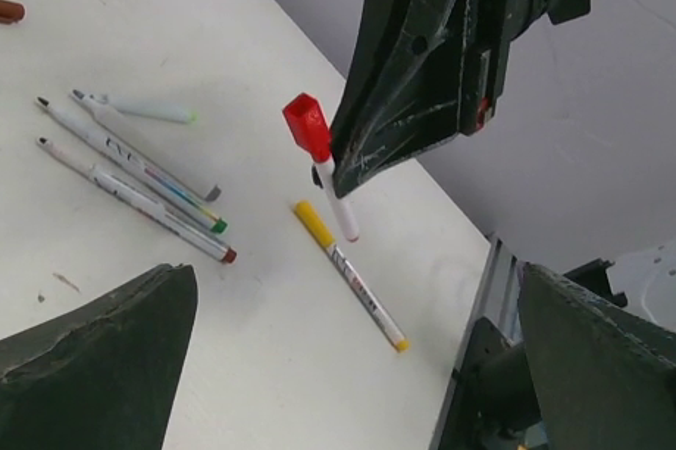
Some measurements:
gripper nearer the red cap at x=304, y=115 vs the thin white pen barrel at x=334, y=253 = red cap
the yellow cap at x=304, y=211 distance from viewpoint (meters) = 0.46
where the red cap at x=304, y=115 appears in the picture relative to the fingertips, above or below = above
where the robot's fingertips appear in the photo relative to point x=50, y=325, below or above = above
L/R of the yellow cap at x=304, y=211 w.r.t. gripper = left
